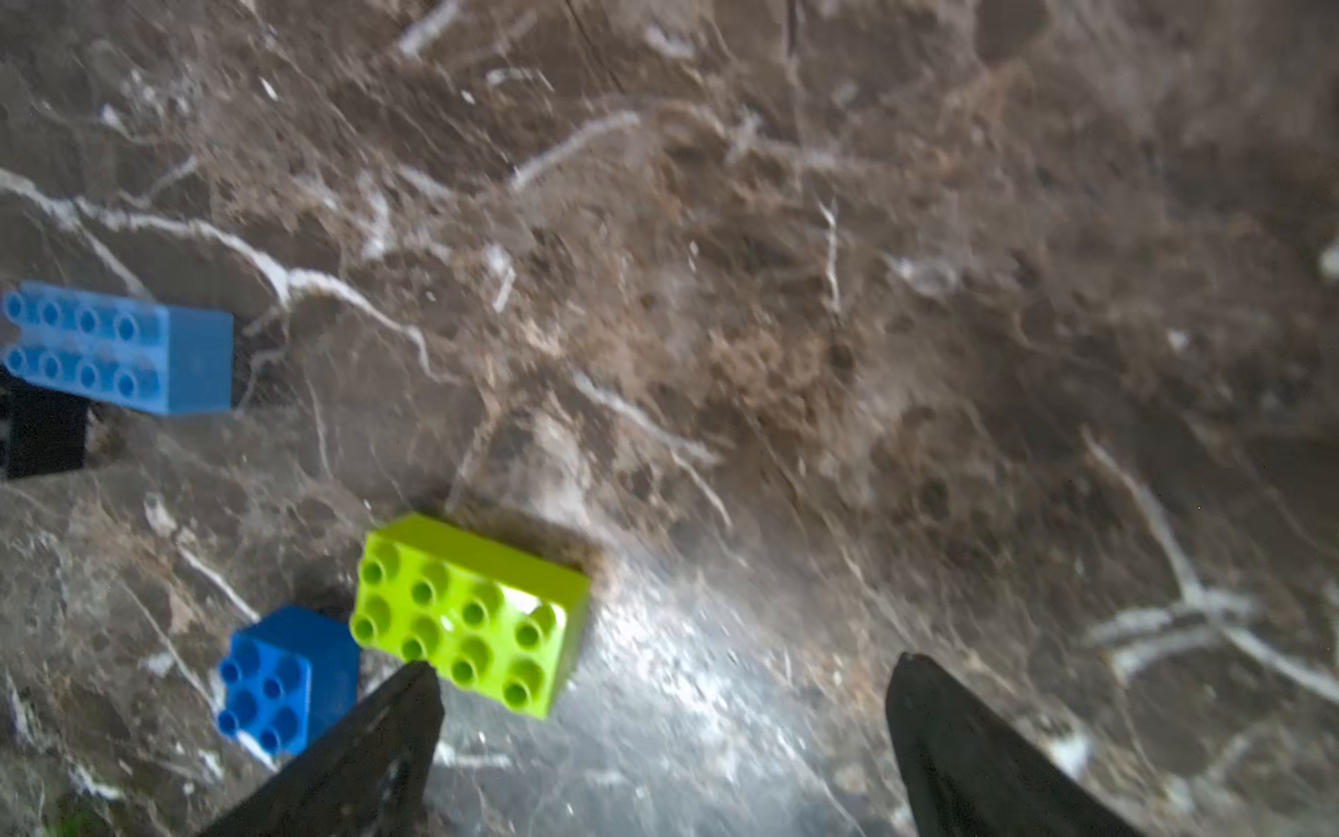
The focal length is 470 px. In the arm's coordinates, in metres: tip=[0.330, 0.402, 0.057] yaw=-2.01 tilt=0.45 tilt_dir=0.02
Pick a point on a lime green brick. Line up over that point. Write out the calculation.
Lime green brick: pixel (462, 602)
Where the gripper would land: (701, 593)
Gap right in the picture ≈ -0.063 m
Gap up in the picture ≈ 0.000 m
Picture right, in the arm's axes = (cos(yaw), sin(yaw)) = (cos(-2.01), sin(-2.01)) = (-0.425, -0.905)
Picture up, in the arm's axes = (-sin(yaw), cos(yaw)) = (0.905, -0.425)
Move = gap right × picture right + gap up × picture up = -0.063 × (-0.425, -0.905) + 0.000 × (0.905, -0.425) = (0.027, 0.057) m
Goal = tip + move = (0.330, 0.402) + (0.027, 0.057) = (0.357, 0.459) m
Length of the move = √(0.027² + 0.057²) = 0.063 m
Already lined up (within 0.02 m)? 0.063 ≥ 0.02, so no
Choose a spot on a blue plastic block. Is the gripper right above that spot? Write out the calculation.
Blue plastic block: pixel (290, 664)
Where the gripper would land: (701, 593)
Gap right in the picture ≈ -0.127 m
Gap up in the picture ≈ -0.026 m
Picture right, in the arm's axes = (cos(yaw), sin(yaw)) = (cos(-2.01), sin(-2.01)) = (-0.425, -0.905)
Picture up, in the arm's axes = (-sin(yaw), cos(yaw)) = (0.905, -0.425)
Move = gap right × picture right + gap up × picture up = -0.127 × (-0.425, -0.905) + (-0.026) × (0.905, -0.425) = (0.030, 0.126) m
Goal = tip + move = (0.330, 0.402) + (0.030, 0.126) = (0.360, 0.528) m
Length of the move = √(0.030² + 0.126²) = 0.130 m
Lined up (within 0.02 m)? 0.130 ≥ 0.02, so no
